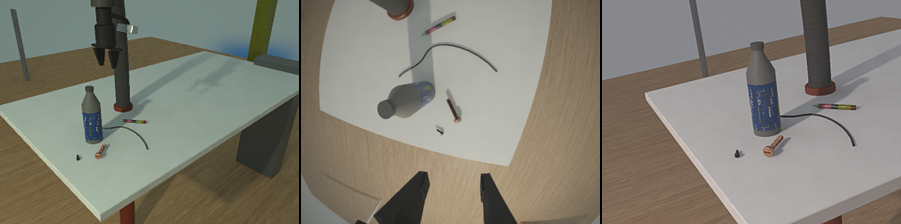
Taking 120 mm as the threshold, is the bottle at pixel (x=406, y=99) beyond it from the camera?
yes
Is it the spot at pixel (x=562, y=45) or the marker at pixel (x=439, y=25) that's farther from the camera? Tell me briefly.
Looks like the spot at pixel (x=562, y=45).
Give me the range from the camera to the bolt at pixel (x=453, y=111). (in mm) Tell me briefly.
Maybe 405 mm.
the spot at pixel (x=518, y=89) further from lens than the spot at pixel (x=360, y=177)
no
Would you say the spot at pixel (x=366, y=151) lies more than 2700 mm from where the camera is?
no
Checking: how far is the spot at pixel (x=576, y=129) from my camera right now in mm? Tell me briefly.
Around 1169 mm.
